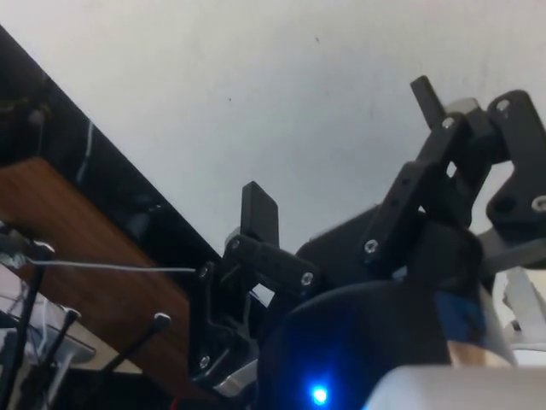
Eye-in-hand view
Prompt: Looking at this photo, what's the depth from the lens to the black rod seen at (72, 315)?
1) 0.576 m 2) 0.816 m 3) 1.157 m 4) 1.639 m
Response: 3

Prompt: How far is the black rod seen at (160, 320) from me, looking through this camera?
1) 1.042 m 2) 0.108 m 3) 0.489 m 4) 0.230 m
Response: 1

